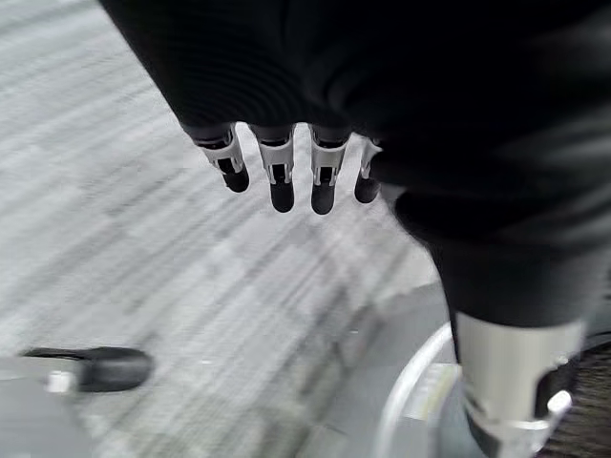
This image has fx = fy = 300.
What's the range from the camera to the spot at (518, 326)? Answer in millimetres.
~65 millimetres
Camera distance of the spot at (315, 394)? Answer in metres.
~0.561 metres
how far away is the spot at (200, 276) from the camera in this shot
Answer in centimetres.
~55.3 centimetres
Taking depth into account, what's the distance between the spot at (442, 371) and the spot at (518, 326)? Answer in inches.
~16.6 inches
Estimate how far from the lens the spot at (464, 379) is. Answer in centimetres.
~8.7 centimetres
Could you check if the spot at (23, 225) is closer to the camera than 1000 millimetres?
yep
